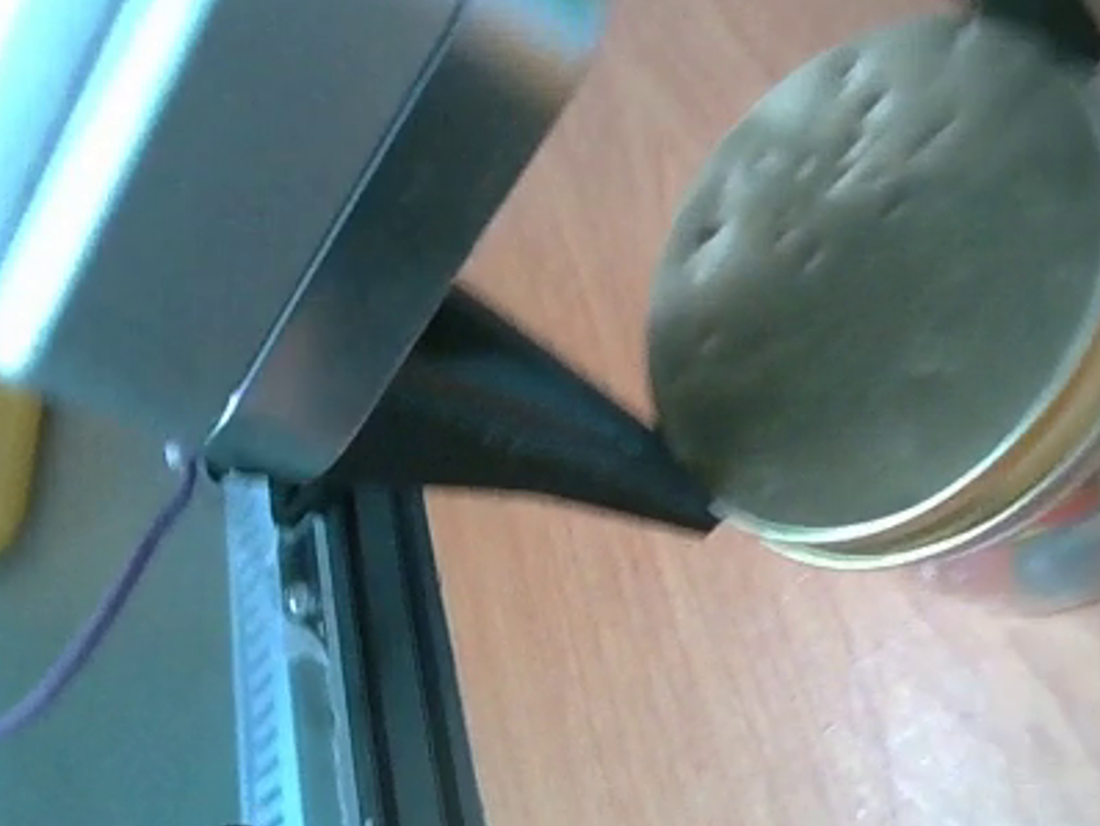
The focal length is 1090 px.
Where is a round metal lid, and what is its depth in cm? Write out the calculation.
Position in the image: (880, 272)
Edge pixels: (697, 471), (1077, 70)
Span in the image = sqrt((1077 - 697)**2 + (471 - 70)**2) = 552 px
True span ~ 7.7 cm
Depth = focal length * true span / span in the image = 1090 * 7.7 / 552 = 15.2 cm
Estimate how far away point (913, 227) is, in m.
0.15
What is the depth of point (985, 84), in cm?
15.1
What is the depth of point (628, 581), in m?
0.28
